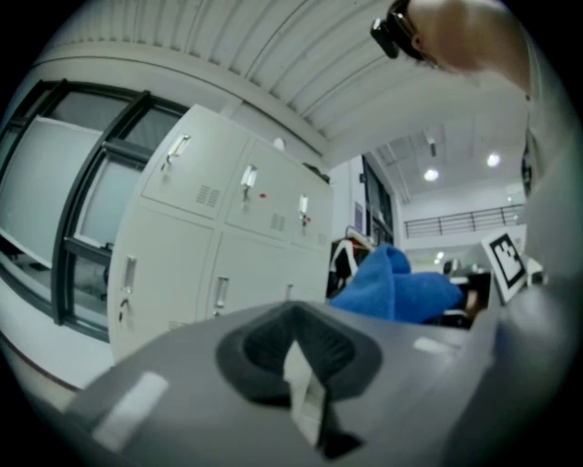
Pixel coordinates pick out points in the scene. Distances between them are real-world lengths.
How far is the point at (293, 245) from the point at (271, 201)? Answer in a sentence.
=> That's roughly 8.8 in.
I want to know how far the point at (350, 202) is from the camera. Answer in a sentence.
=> It's roughly 78.7 in from the lens.
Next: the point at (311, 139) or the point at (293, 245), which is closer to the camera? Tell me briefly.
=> Closer: the point at (293, 245)
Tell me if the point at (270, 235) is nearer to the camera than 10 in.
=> nope
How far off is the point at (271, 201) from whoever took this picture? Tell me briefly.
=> 22.6 in, roughly.
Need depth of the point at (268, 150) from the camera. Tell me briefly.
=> Close to 23.2 in.
